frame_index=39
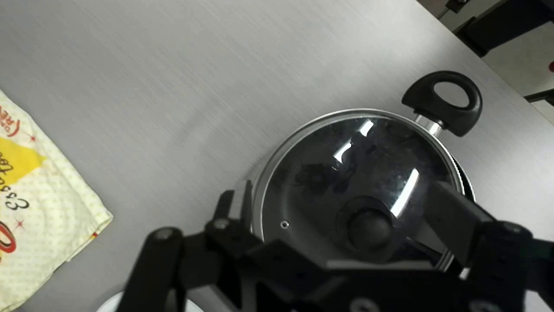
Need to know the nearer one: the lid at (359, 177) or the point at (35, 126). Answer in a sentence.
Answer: Between the point at (35, 126) and the lid at (359, 177), the nearer to the camera turns out to be the lid at (359, 177).
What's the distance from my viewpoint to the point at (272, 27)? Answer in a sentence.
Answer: The point at (272, 27) sits 479 mm from the camera.
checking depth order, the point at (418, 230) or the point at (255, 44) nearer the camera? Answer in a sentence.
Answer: Checking the point at (418, 230) against the point at (255, 44), the one with less depth is the point at (418, 230).
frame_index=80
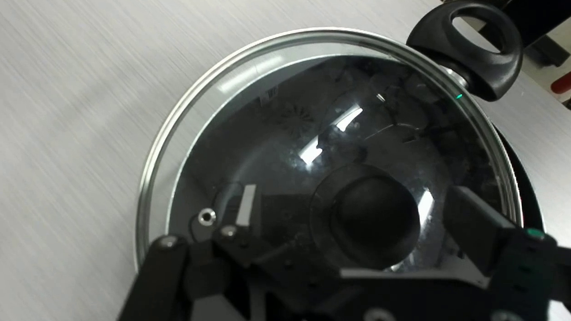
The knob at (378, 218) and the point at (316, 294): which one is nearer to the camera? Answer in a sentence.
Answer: Looking at the knob at (378, 218) and the point at (316, 294), what sits nearer the lens is the point at (316, 294).
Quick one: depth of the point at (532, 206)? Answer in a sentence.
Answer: The point at (532, 206) has a depth from the camera of 220 mm.
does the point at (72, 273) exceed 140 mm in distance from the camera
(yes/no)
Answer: Yes
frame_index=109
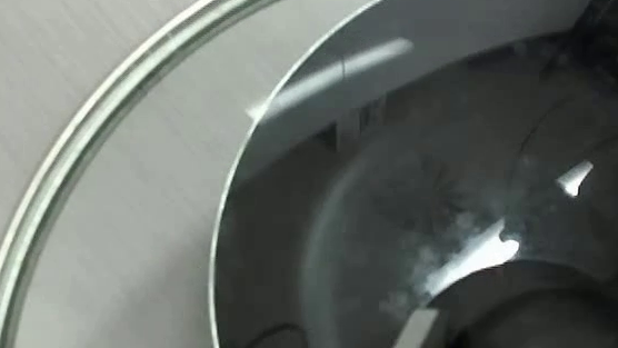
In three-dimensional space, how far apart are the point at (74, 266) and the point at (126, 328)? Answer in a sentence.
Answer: Measured in 3D, the distance from the point at (74, 266) to the point at (126, 328) is 43 mm.
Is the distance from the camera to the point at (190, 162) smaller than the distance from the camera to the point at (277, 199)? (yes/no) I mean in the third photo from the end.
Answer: No
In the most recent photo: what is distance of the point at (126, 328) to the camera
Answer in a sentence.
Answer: The point at (126, 328) sits 429 mm from the camera.
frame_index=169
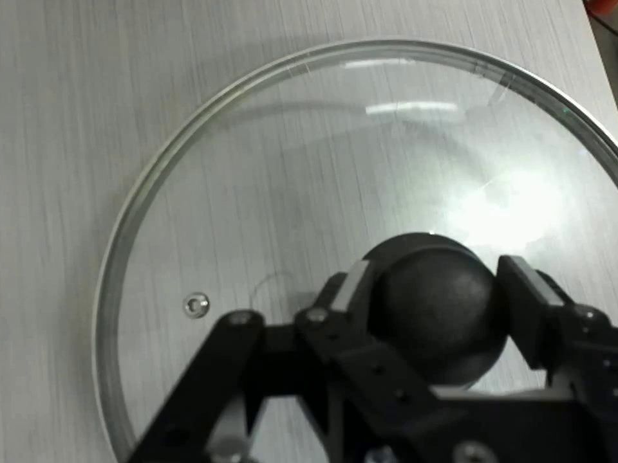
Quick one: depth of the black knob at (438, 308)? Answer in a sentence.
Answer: From where the picture was taken, the black knob at (438, 308) is about 148 mm away.
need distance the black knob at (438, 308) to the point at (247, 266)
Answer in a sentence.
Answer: Taking depth into account, the black knob at (438, 308) and the point at (247, 266) are 110 mm apart.
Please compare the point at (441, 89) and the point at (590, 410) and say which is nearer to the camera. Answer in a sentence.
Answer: Between the point at (441, 89) and the point at (590, 410), the one more in the foreground is the point at (590, 410).
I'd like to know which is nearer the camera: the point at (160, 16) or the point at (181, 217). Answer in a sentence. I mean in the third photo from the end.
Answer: Checking the point at (160, 16) against the point at (181, 217), the one with less depth is the point at (181, 217).
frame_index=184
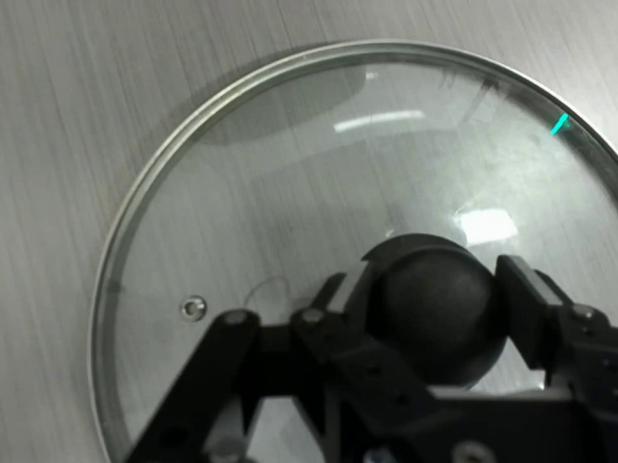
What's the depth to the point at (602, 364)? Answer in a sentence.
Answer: The estimated depth of the point at (602, 364) from the camera is 89 mm.
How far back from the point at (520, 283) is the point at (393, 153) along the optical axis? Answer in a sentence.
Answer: From the viewpoint, the point at (393, 153) is farther than the point at (520, 283) by approximately 77 mm.
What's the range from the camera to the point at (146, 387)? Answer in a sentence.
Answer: The z-distance from the camera to the point at (146, 387) is 200 mm.
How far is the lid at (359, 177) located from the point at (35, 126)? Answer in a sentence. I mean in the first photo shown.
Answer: The distance separating the lid at (359, 177) and the point at (35, 126) is roughly 525 mm.
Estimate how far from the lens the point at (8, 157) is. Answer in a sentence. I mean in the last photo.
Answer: Along the camera's viewing axis, the point at (8, 157) is 217 mm out.
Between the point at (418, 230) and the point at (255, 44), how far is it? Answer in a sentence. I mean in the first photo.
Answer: The 3D distance between the point at (255, 44) and the point at (418, 230) comes to 344 mm.
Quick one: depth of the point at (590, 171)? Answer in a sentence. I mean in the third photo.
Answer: From where the picture was taken, the point at (590, 171) is about 227 mm away.
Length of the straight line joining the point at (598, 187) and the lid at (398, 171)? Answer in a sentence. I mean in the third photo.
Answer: Taking depth into account, the point at (598, 187) and the lid at (398, 171) are 57 mm apart.
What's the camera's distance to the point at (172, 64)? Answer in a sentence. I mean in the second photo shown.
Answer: From the lens, the point at (172, 64) is about 357 mm away.
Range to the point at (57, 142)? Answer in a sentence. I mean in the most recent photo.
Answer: As far as I can tell, the point at (57, 142) is 219 mm from the camera.
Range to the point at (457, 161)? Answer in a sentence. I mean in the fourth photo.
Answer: The distance from the camera to the point at (457, 161) is 244 mm.
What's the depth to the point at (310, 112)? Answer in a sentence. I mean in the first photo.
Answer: The estimated depth of the point at (310, 112) from the camera is 478 mm.
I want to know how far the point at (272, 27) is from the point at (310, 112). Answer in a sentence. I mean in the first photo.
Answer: distance from the point at (272, 27) to the point at (310, 112) is roughly 140 mm
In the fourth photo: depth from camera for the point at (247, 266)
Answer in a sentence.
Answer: The point at (247, 266) lies at roughly 232 mm from the camera.
